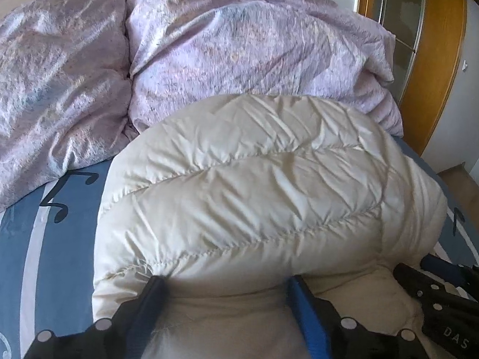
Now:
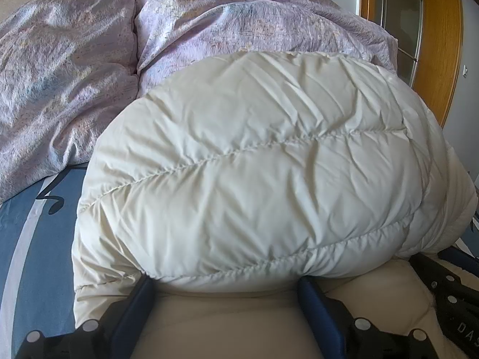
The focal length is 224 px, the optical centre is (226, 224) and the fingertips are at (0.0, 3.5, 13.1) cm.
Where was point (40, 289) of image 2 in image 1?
[56, 293]
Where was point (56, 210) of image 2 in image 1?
[61, 218]
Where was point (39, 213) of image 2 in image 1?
[45, 221]
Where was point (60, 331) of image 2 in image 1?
[77, 331]
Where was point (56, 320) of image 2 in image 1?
[74, 322]
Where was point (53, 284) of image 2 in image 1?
[68, 288]
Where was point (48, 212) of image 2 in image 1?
[54, 220]
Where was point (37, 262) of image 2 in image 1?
[50, 268]
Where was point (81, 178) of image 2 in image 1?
[84, 184]
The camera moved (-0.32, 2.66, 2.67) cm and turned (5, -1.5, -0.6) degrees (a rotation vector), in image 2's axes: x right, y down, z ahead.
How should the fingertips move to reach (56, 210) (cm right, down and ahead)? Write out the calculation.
Match in image 1: (61, 218)
Lens distortion: too large to triangulate
Depth by eye ≈ 20.8 cm
Right of the camera ≈ -20.4 cm
Down from the camera ≈ -1.7 cm
Offset = (right, down, depth) - fingertips = (-20.4, -1.7, 20.8) - (0.0, 3.5, 13.1) = (-20.4, -5.2, 7.7) cm
If I closed now, would that point be between the fingertips? no
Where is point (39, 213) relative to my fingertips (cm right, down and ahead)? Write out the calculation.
Match in image 1: (45, 221)
Lens distortion: too large to triangulate
Depth by eye ≈ 20.6 cm
Right of the camera ≈ -23.5 cm
Down from the camera ≈ -1.4 cm
Offset = (right, down, depth) - fingertips = (-23.5, -1.4, 20.6) - (0.0, 3.5, 13.1) = (-23.5, -4.9, 7.5) cm
If I closed now, would that point be between the fingertips? no
